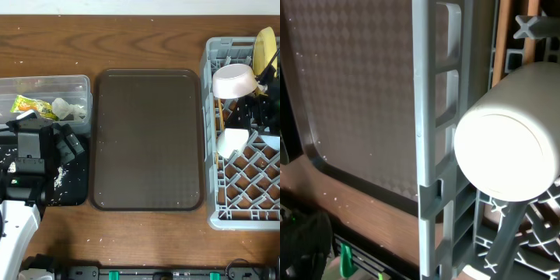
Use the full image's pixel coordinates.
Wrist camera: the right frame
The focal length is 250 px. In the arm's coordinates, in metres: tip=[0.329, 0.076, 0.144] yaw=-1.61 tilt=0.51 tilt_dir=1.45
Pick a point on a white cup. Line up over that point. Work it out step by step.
White cup: at (522, 132)
Spot straight below the gripper: (494, 174)
Gap right in the picture ≈ 0.013 m
Gap up in the picture ≈ 0.027 m
Picture right, in the arm's axes = (cos(yaw), sin(yaw)) = (cos(-1.61), sin(-1.61)) = (-0.039, -0.999)
Picture up, in the arm's axes = (-sin(yaw), cos(yaw)) = (0.999, -0.039)
Move = gap right × picture right + gap up × picture up = 0.013 × (-0.039, -0.999) + 0.027 × (0.999, -0.039) = (0.026, -0.014) m
New position = tip + move = (0.329, 0.076) + (0.026, -0.014) = (0.355, 0.062) m
Length of the move = √(0.026² + (-0.014)²) = 0.030 m
Lined up already (within 0.02 m)? 0.030 ≥ 0.02, so no
